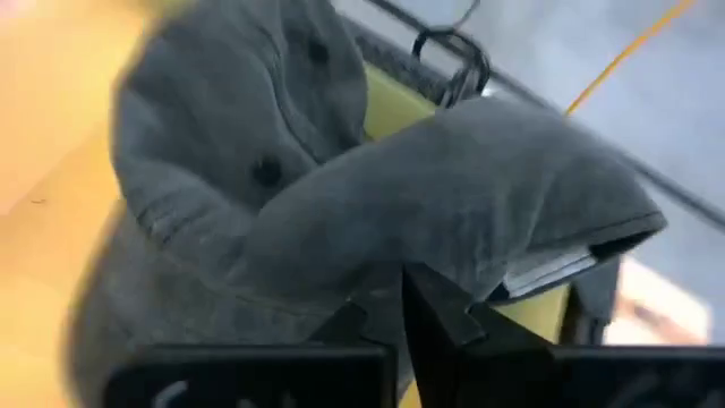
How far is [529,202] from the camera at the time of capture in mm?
118

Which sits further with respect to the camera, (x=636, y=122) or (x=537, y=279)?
(x=636, y=122)

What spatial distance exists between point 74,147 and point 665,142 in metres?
2.079

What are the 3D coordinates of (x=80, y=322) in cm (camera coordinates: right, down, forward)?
(-12.0, 4.8, 15.4)

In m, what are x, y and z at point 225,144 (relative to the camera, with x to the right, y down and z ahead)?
(-0.054, -0.025, 0.143)

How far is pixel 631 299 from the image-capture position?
7.65 inches

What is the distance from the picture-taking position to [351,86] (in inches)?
6.51

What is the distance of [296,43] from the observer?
15.8cm

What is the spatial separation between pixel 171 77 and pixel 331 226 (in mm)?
88

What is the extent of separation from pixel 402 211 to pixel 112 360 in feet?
0.448

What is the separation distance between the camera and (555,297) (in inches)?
6.96

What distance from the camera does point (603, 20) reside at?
178.1 centimetres

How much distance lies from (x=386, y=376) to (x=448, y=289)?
0.048 m

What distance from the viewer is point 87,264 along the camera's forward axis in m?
0.166

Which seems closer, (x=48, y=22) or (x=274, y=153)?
(x=274, y=153)

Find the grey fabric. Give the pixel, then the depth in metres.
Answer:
[341,215], 0.110 metres

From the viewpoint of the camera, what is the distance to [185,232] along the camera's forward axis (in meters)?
0.121

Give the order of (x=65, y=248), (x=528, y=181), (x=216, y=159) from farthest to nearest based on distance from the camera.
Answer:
1. (x=65, y=248)
2. (x=216, y=159)
3. (x=528, y=181)
